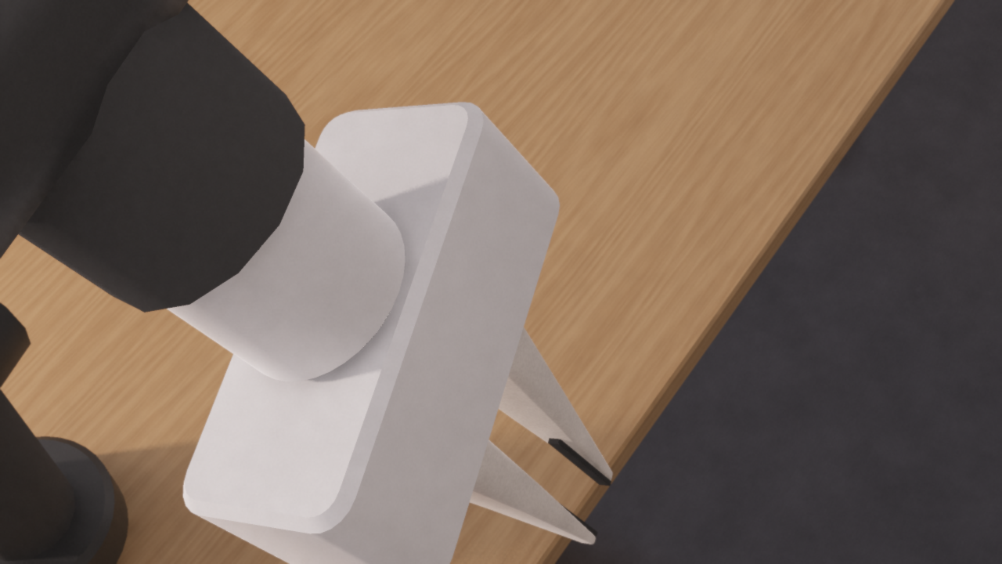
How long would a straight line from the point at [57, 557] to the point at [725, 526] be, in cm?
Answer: 102.0
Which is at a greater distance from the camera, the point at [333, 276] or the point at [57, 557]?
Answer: point at [57, 557]
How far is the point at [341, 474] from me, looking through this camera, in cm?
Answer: 28.9
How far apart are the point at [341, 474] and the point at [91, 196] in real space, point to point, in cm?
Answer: 8.3
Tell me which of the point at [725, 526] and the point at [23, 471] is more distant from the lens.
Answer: point at [725, 526]
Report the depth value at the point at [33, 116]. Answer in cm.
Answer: 21.2
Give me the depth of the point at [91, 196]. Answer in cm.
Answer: 24.2
